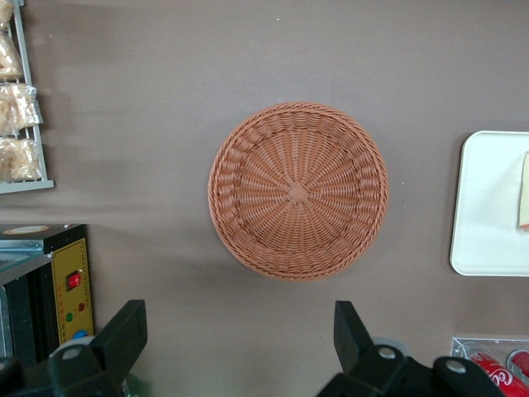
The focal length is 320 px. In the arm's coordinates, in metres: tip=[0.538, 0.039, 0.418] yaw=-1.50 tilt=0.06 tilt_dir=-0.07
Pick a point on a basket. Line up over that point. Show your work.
Basket: at (297, 193)
Going straight down, the gripper lands at: (256, 208)
Error right in the picture ≈ 0.072 m
Error up in the picture ≈ 0.026 m
Picture right, in the arm's axes = (cos(yaw), sin(yaw)) = (cos(-1.50), sin(-1.50)) = (0.071, -0.997)
Picture up, in the arm's axes = (-sin(yaw), cos(yaw)) = (0.997, 0.071)
Move = error right × picture right + error up × picture up = 0.072 × (0.071, -0.997) + 0.026 × (0.997, 0.071) = (0.031, -0.070) m
New position = tip + move = (0.538, 0.039) + (0.031, -0.070) = (0.569, -0.031) m
Distance to move = √(0.031² + (-0.070)²) = 0.077 m
Lined up before moving (within 0.02 m)? 0.077 ≥ 0.02, so no
